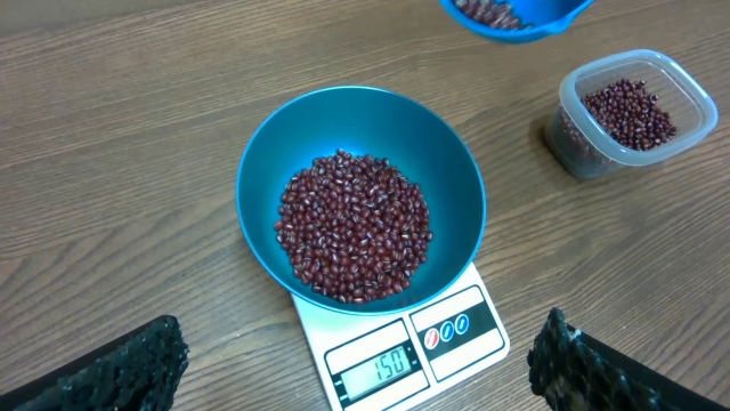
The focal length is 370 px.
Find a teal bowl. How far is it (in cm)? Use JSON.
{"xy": [363, 120], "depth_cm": 30.1}
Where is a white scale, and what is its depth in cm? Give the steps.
Pixel: (394, 359)
Opposite edges: (315, 359), (502, 324)
Apparent size = √((502 − 315)² + (359 − 324)²) = 190 px
True size ≈ 15.5 cm
Distance = focal length × true size ÷ apparent size = 370 × 15.5 ÷ 190 = 30.2 cm
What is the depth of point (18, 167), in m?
0.319
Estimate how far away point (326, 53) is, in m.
0.427
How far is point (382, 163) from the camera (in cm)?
31.9
